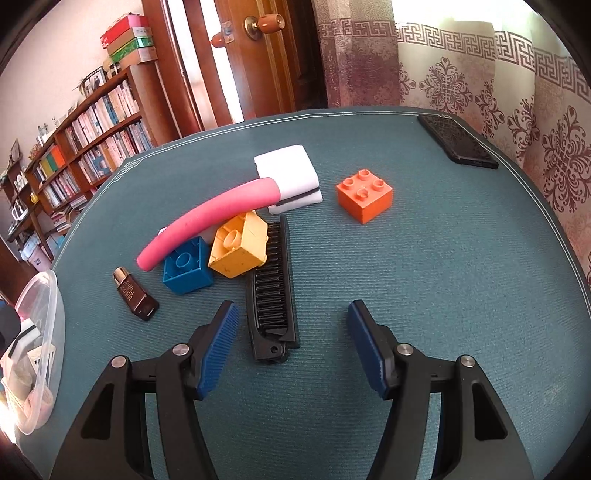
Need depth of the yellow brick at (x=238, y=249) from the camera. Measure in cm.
Its depth is about 12.4 cm.
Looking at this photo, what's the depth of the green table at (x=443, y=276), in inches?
I'd estimate 5.1 in.
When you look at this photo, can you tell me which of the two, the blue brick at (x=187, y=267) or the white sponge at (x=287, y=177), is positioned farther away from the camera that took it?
The white sponge, by depth.
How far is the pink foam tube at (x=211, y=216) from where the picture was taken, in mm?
About 135 mm.
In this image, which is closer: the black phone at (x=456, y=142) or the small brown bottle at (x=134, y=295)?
The small brown bottle is closer.
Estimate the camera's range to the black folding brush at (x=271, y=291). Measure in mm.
It's about 132 mm away.
